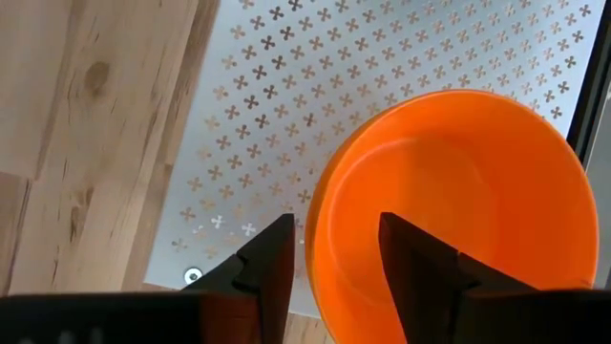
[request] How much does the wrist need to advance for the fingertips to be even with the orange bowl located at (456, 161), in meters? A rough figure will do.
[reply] Roughly 0.04 m.
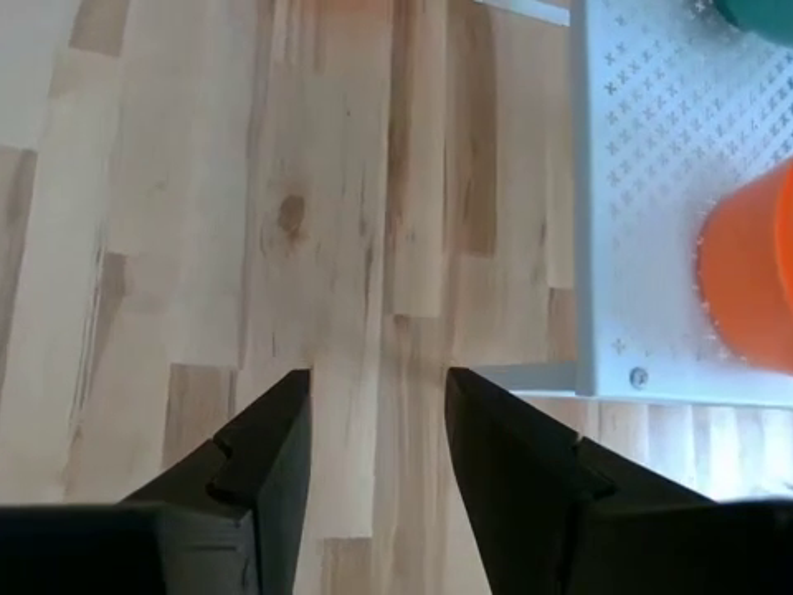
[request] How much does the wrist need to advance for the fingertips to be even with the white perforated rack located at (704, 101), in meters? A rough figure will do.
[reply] Roughly 0.21 m.
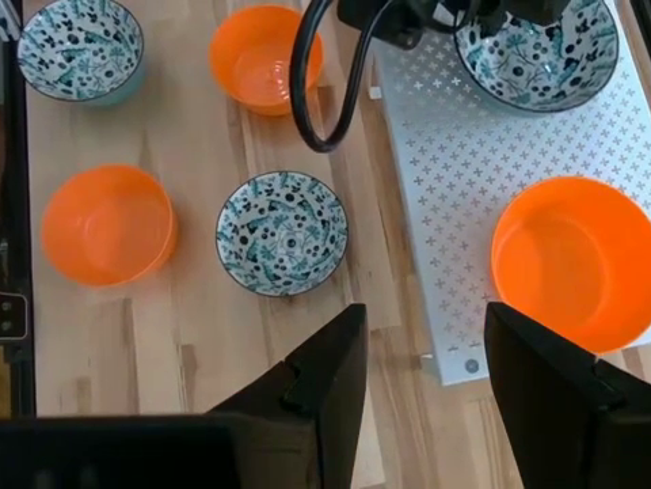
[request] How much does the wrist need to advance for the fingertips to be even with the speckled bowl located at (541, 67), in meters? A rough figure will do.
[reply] Roughly 0.29 m.
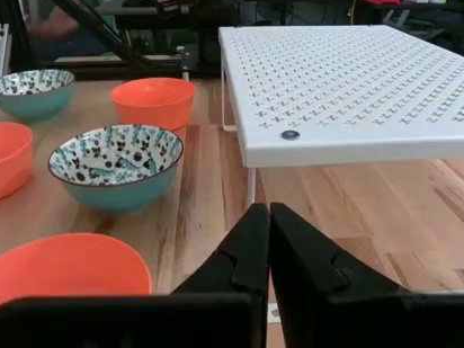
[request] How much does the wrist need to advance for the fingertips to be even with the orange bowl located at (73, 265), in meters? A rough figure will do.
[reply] Roughly 0.11 m.
